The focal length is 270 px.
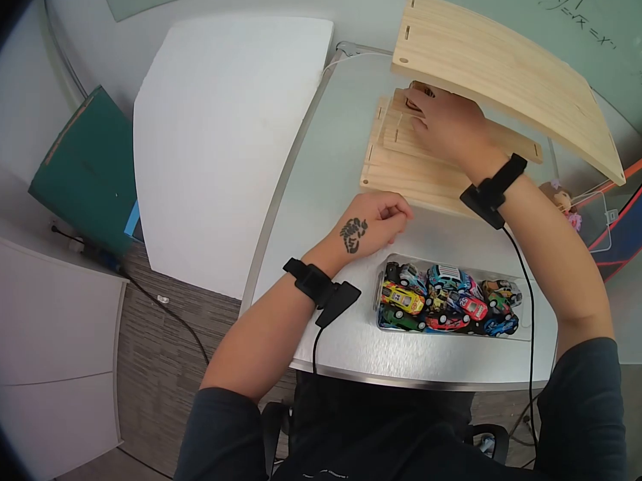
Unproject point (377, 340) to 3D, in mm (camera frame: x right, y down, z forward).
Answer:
(78, 145, 356)

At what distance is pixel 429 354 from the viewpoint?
348 millimetres

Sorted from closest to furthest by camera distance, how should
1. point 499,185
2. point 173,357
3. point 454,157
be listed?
1. point 499,185
2. point 454,157
3. point 173,357

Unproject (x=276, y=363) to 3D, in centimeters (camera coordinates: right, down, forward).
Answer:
(-6.0, 15.2, 30.4)

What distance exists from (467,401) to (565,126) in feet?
1.933

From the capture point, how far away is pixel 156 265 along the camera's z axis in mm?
1004

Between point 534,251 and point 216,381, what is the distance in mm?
412

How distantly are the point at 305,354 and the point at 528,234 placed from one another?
32.9cm

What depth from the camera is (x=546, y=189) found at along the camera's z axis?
35.0cm

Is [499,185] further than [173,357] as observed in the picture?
No

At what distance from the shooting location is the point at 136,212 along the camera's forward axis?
34.52 inches

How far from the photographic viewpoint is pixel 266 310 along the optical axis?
1.016 feet

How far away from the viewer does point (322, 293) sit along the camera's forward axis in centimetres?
33.1

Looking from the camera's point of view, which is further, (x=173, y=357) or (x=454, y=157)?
(x=173, y=357)

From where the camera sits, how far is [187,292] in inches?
39.88

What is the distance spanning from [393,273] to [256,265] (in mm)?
196

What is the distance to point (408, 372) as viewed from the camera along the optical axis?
342 millimetres

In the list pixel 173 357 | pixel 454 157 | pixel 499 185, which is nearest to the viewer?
pixel 499 185

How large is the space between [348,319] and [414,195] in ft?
0.720

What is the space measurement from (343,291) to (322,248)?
6.2 centimetres

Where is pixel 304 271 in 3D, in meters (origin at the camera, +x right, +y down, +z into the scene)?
(-0.020, 0.038, 0.320)

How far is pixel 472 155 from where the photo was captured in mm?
254
